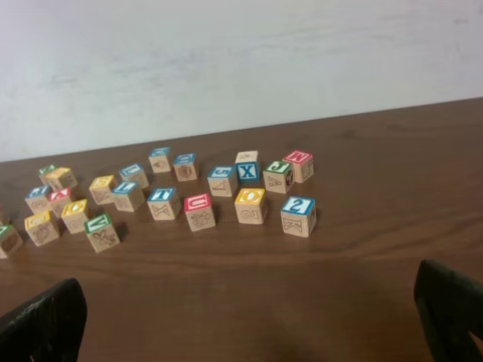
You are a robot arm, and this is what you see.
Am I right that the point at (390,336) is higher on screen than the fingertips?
no
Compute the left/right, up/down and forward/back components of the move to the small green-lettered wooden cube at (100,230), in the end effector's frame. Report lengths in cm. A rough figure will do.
left by 16 centimeters, down by 14 centimeters, forward by 25 centimeters
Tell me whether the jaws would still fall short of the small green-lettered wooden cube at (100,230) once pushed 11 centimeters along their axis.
yes
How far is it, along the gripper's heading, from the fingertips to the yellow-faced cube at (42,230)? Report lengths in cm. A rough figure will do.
27 centimeters
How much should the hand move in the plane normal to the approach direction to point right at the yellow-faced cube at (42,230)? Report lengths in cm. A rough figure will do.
left by 25 centimeters, down by 16 centimeters
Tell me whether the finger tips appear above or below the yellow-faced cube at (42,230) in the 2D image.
below
